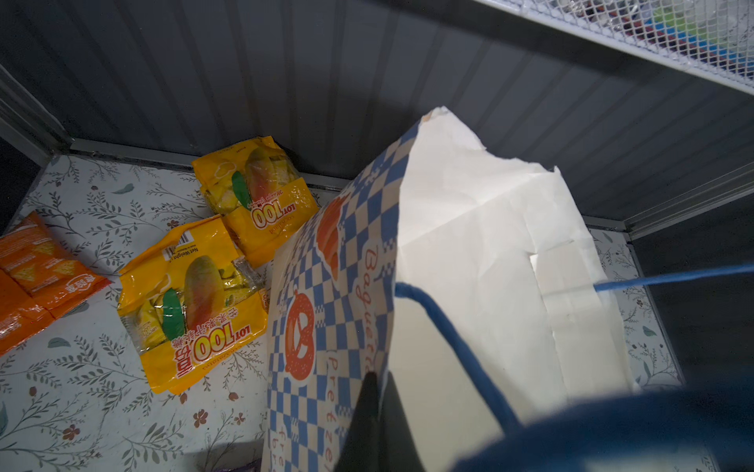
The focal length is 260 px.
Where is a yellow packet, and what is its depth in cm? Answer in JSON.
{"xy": [191, 302], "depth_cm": 31.6}
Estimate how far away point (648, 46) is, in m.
0.18
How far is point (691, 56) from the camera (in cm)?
19.0
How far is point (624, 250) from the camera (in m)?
0.60
